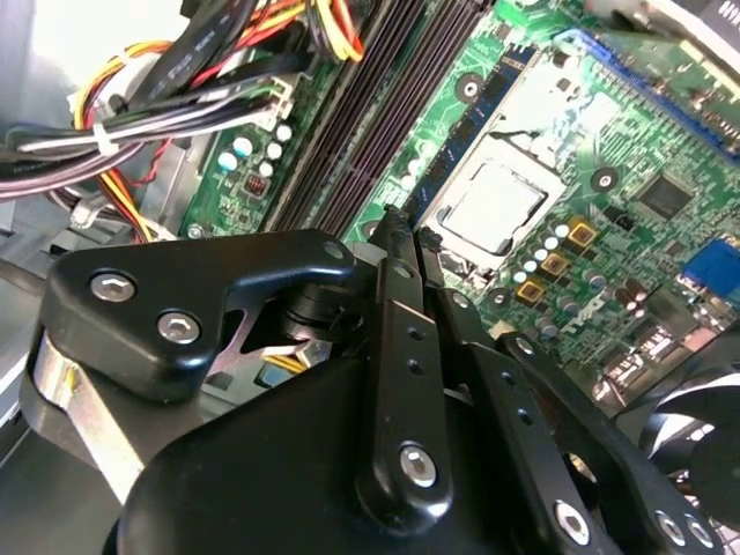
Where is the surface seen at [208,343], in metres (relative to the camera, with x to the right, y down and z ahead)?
(-0.025, 0.011, 0.071)

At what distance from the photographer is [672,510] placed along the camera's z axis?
83 mm

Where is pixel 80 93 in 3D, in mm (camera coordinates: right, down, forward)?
(-112, -71, 177)

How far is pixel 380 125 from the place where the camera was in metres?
0.187

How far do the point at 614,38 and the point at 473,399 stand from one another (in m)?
0.124

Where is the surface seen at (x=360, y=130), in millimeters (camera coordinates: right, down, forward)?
(-3, -59, 188)

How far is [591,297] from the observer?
235 millimetres

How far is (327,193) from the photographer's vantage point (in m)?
0.202

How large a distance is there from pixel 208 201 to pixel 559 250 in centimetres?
16.6

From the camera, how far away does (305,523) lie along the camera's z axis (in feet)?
0.186

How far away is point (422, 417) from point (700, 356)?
0.571 ft

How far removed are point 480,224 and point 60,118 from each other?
0.649 feet

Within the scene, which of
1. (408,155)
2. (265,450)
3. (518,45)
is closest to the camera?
(265,450)

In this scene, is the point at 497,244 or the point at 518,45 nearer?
the point at 518,45

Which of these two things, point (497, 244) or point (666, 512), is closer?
point (666, 512)

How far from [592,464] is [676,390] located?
0.133m

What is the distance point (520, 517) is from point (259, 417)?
0.041 m

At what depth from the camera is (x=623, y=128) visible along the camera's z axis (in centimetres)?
19.0

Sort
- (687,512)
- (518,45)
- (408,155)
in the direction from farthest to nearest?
(408,155) → (518,45) → (687,512)

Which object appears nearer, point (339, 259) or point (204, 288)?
point (204, 288)

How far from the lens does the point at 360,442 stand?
0.224ft

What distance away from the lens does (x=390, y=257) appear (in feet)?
0.423

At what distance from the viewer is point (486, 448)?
8.1 cm
